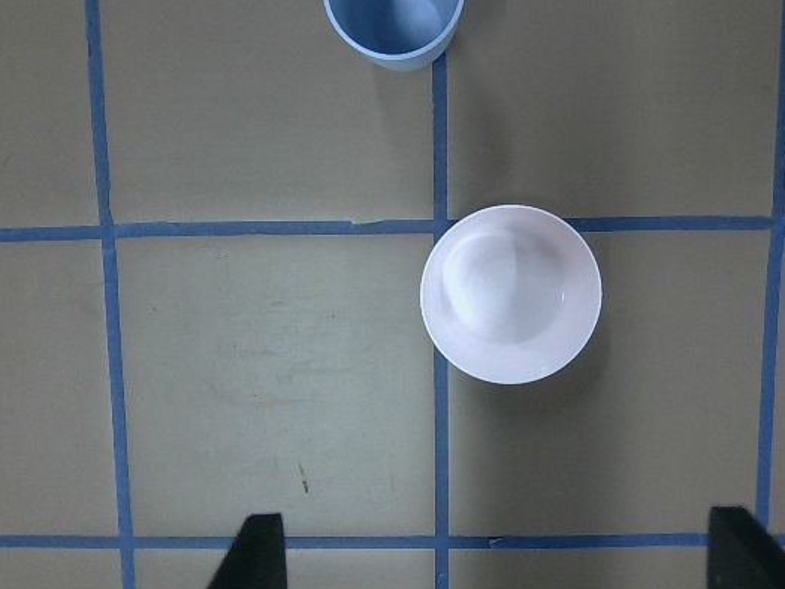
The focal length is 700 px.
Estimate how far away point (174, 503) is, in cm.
52.8
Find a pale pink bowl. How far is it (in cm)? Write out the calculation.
Pixel: (510, 293)
Endpoints: (420, 295), (603, 295)
Span in pixels = 603 − 420 = 183 px
True span ≈ 12.0 cm
Depth = focal length × true span ÷ span in pixels = 700 × 12.0 ÷ 183 = 45.9 cm
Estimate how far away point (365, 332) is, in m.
0.50
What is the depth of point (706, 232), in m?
0.49
